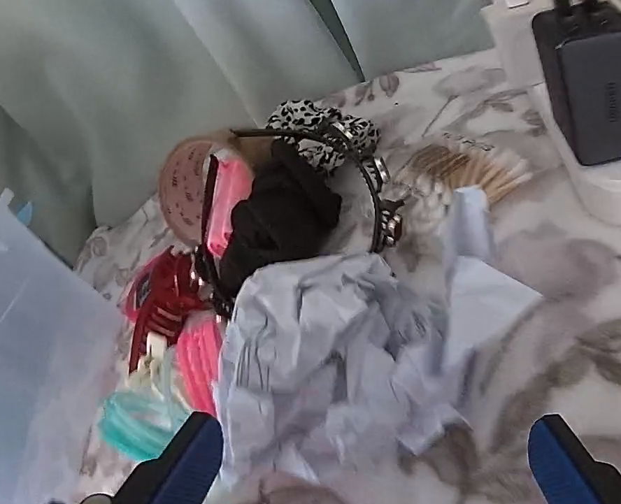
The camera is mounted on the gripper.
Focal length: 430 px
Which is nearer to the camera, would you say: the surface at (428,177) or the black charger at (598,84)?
The nearer one is the black charger at (598,84).
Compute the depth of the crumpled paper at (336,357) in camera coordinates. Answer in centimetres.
15.0 cm.
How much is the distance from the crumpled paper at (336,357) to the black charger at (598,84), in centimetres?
It's about 15.0 cm.
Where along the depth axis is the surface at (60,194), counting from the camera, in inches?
Looks like 20.3 in.
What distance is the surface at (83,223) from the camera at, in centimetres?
About 55.1 cm from the camera.
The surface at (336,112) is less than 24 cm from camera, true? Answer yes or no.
No
